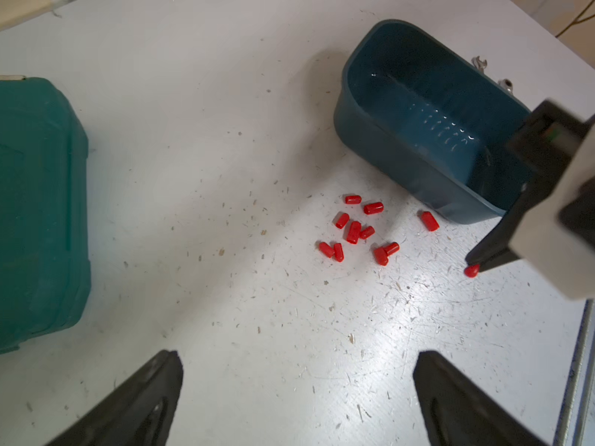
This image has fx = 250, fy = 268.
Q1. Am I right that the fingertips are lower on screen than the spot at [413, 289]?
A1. Yes.

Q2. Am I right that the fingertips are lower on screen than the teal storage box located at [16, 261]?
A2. Yes.

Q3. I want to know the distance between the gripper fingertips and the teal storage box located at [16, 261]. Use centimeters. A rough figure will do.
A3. About 20 centimetres from the teal storage box located at [16, 261].

